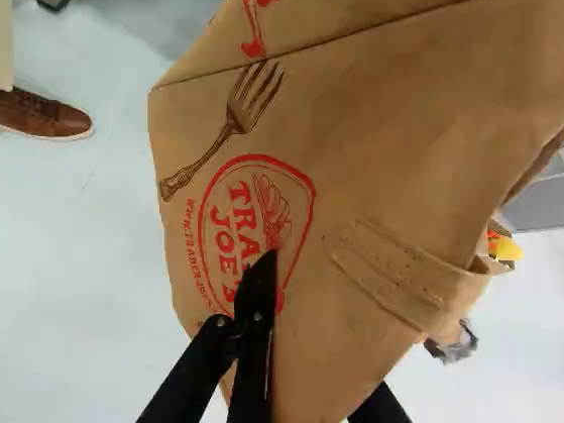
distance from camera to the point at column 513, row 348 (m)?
2.026
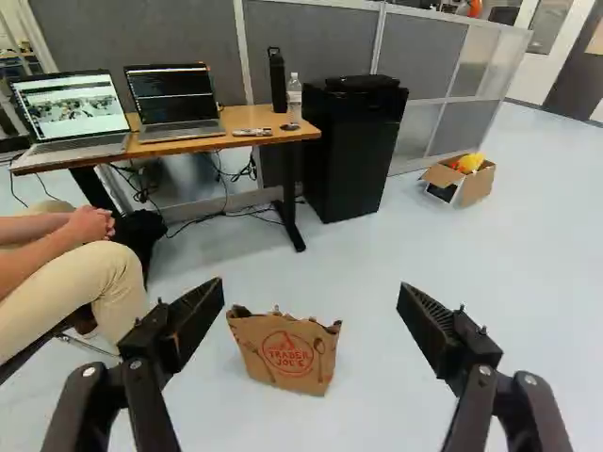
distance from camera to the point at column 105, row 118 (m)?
0.678
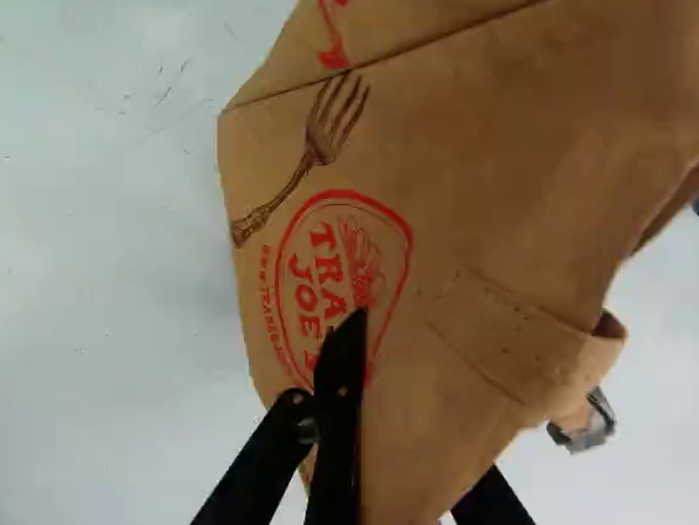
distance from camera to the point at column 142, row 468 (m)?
0.418
